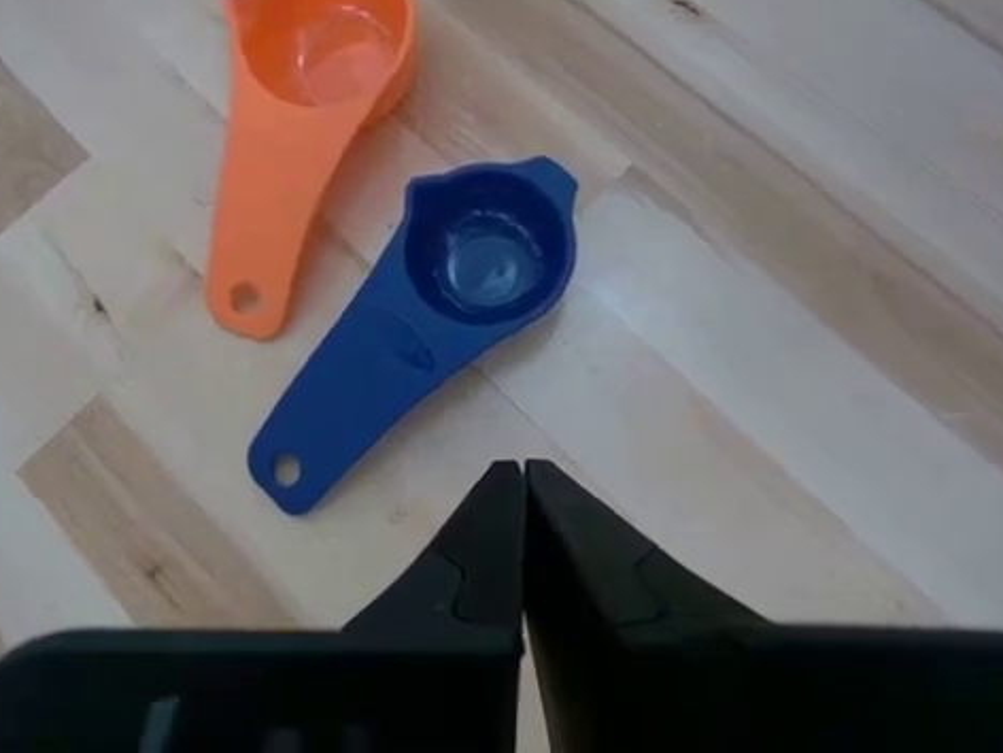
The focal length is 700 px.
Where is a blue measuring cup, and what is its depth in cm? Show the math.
Pixel: (470, 275)
Endpoints: (257, 432), (567, 173)
Size in pixels = √((567 - 257)² + (432 - 173)²) = 404 px
True size ≈ 12.4 cm
Distance = focal length × true size / size in pixels = 700 × 12.4 / 404 = 21.5 cm
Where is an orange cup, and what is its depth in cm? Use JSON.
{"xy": [324, 39], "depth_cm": 22.3}
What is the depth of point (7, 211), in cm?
24.9
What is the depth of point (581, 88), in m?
0.239
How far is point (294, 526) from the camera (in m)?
0.216
